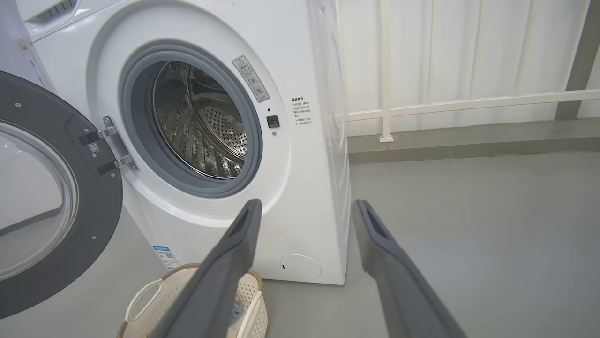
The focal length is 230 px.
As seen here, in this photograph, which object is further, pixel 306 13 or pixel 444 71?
pixel 444 71

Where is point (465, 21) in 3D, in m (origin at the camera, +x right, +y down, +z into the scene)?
(0.700, -0.615, 0.929)

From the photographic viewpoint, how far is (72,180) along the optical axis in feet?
1.496

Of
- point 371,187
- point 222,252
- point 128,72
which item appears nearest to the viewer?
point 222,252

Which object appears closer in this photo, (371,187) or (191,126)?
(191,126)

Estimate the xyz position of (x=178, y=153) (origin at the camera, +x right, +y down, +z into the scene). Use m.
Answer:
(-0.322, -0.042, 0.620)

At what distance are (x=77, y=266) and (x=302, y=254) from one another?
1.618 feet

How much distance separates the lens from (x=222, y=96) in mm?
734

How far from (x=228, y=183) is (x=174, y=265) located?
398 millimetres

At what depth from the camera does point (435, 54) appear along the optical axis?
1.015 meters

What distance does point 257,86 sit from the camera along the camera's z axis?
40.1 cm

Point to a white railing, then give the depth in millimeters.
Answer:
(423, 109), 1116 millimeters

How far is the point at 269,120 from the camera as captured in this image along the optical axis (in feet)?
1.397

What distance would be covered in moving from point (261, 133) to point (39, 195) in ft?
1.475

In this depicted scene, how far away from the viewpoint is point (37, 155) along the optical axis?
412 millimetres

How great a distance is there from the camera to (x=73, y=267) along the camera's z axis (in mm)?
478

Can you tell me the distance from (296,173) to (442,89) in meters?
1.004

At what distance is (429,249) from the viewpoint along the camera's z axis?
25.77 inches
